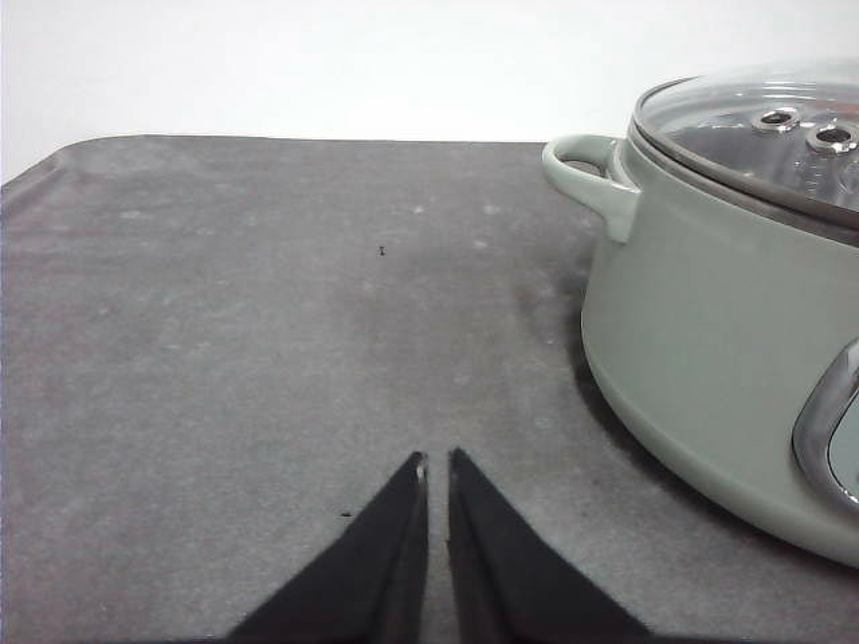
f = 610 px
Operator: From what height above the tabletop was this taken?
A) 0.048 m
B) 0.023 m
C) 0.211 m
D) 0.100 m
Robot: C)
